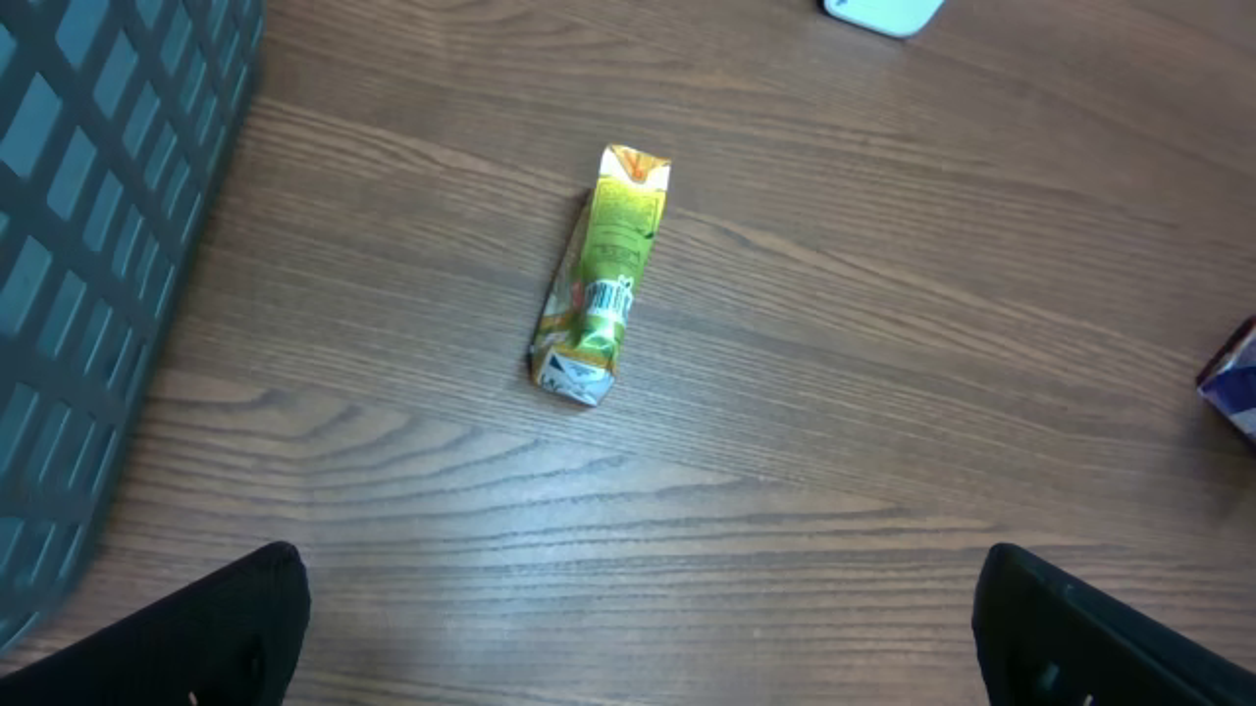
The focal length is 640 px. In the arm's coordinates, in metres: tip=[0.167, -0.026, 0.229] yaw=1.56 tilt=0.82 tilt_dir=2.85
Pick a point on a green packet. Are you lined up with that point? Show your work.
Green packet: pixel (577, 342)
Spot straight below the gripper: (485, 567)
Error right in the image ≈ 0.031 m
Error up in the image ≈ 0.104 m
Image right, in the arm's axes = (cos(yaw), sin(yaw)) = (cos(1.56), sin(1.56)) = (0.011, 1.000)
Image up, in the arm's axes = (-sin(yaw), cos(yaw)) = (-1.000, 0.011)
Move = error right × image right + error up × image up = 0.031 × (0.011, 1.000) + 0.104 × (-1.000, 0.011) = (-0.104, 0.032) m
Goal = tip + move = (0.167, -0.026) + (-0.104, 0.032) = (0.063, 0.006) m
Length of the move = √((-0.104)² + 0.032²) = 0.109 m
Lined up (within 0.02 m)? 0.109 ≥ 0.02, so no
